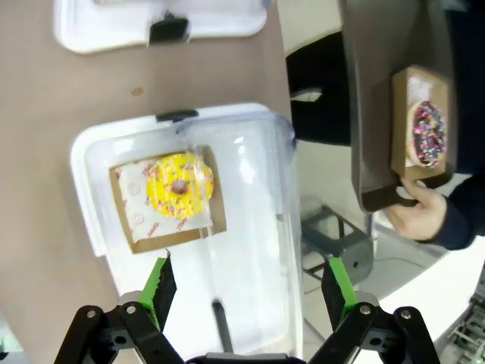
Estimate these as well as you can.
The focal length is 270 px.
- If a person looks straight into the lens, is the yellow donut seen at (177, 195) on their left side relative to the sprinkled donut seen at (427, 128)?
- No.
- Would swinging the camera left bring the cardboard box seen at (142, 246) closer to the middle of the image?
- Yes.
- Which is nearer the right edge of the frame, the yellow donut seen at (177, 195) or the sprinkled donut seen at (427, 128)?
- The sprinkled donut.
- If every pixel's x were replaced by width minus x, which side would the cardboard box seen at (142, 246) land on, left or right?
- Right.
